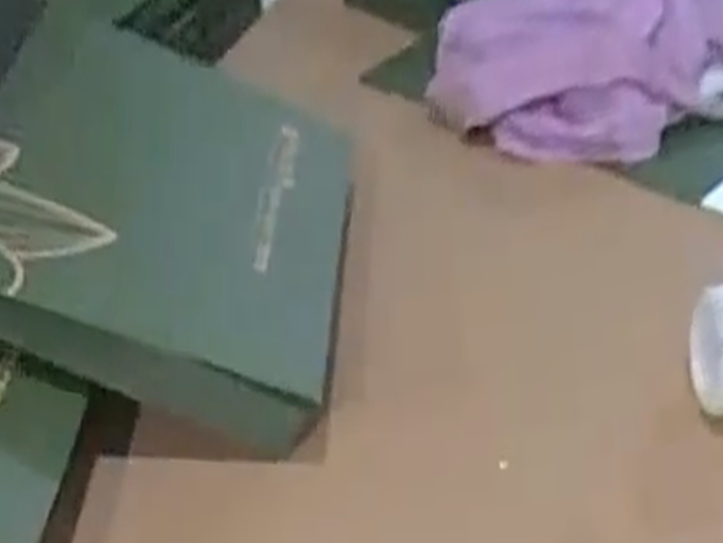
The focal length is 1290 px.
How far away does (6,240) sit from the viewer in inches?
24.72

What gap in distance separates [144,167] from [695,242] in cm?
46.2

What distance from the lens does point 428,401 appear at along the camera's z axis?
808mm

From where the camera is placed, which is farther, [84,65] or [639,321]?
[84,65]

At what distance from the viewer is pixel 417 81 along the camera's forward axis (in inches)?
39.28

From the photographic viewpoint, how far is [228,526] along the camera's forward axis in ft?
2.01

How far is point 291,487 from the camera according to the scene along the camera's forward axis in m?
0.64

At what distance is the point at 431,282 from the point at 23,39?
1.088 feet

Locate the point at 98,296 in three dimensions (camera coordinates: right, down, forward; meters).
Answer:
(-0.230, 0.022, 1.128)

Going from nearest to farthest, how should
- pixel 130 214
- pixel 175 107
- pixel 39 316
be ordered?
pixel 39 316 → pixel 175 107 → pixel 130 214

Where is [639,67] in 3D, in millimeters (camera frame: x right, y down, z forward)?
(177, -130, 835)

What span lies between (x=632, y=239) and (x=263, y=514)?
0.33 metres

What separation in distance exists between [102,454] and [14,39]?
388 millimetres

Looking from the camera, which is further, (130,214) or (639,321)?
(130,214)

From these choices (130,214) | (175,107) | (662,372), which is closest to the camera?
(662,372)

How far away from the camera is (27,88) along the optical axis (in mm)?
967

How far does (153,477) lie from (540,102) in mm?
372

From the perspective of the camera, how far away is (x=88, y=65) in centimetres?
92.0

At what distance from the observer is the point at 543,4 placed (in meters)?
0.86

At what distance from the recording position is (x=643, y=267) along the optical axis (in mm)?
815

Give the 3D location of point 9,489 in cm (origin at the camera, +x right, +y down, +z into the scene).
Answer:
(-15.7, 9.7, 56.9)

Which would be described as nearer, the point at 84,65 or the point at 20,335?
the point at 20,335

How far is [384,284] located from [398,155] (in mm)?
91
